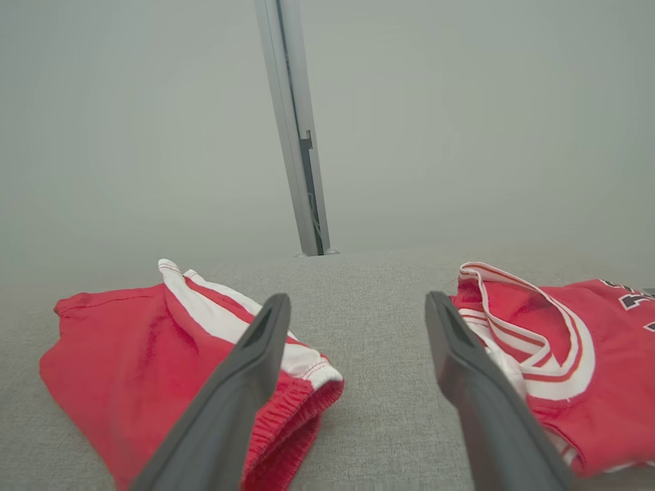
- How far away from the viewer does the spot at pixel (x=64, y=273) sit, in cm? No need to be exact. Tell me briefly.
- Looks like 85 cm.
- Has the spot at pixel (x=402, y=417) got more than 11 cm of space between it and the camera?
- Yes.
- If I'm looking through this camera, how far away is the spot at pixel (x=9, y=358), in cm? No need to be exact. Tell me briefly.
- The spot at pixel (x=9, y=358) sits about 33 cm away.
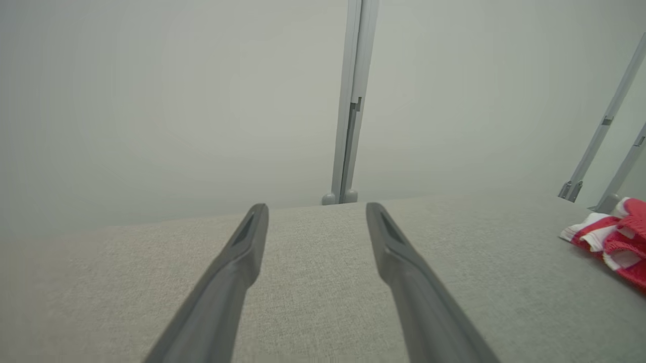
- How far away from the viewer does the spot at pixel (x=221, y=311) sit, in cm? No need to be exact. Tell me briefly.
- Looks like 6 cm.
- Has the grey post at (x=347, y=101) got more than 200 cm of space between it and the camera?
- No.
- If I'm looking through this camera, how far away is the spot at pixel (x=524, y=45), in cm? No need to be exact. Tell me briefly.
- The spot at pixel (x=524, y=45) sits about 68 cm away.
